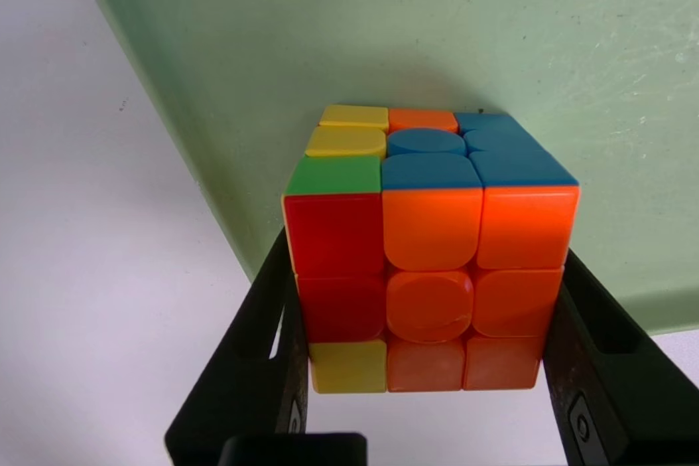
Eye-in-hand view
Compared with the pale green plastic tray @ column 656, row 88, which side is the multicoloured puzzle cube @ column 432, row 196 on in the image, left or right?
left
Is the multicoloured puzzle cube @ column 432, row 196 wider than 0.03 metres across? (yes/no)
yes
The pale green plastic tray @ column 656, row 88 is the goal: which vertical direction on screen gets the multicoloured puzzle cube @ column 432, row 196 there?
up
